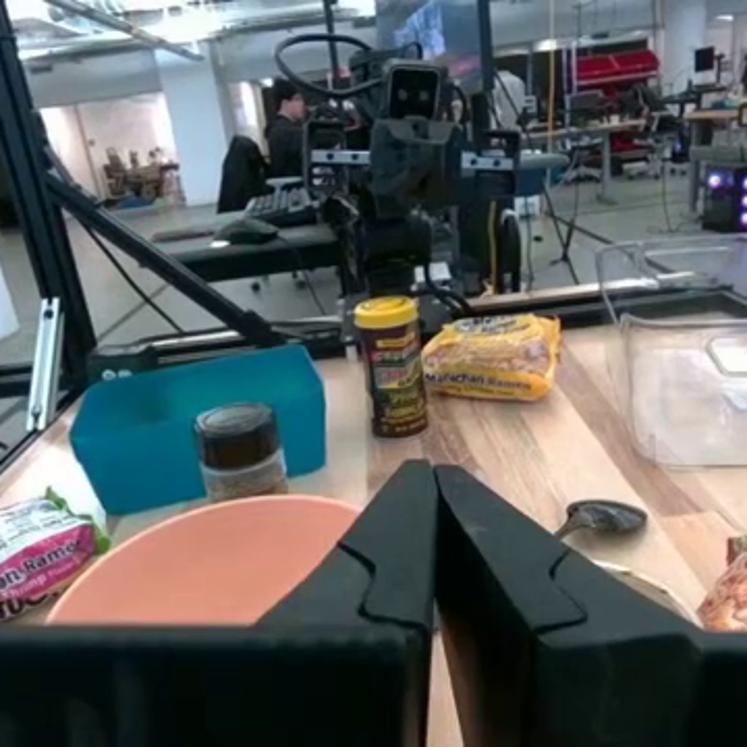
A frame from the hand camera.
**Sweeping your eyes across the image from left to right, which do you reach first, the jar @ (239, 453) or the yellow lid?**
The jar

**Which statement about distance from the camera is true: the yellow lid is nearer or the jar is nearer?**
The jar is nearer

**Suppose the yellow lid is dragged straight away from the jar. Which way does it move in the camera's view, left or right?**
Right

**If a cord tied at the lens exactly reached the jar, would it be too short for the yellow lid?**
Yes

